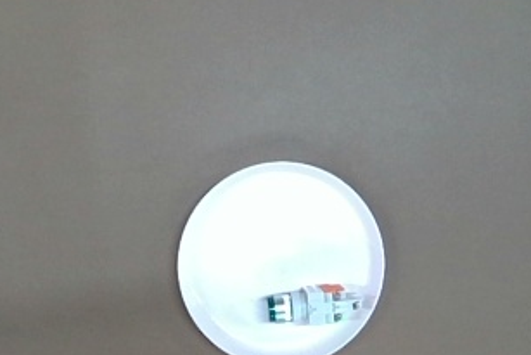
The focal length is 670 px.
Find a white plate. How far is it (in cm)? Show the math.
Location: (281, 227)
Endpoints: (179, 264), (383, 264)
Apparent size = 383 - 179 = 204 px
True size: about 18.4 cm
Distance from the camera = focal length * true size / apparent size = 670 * 18.4 / 204 = 60.4 cm
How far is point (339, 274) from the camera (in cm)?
61.2
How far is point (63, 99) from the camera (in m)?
0.60
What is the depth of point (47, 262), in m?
0.61
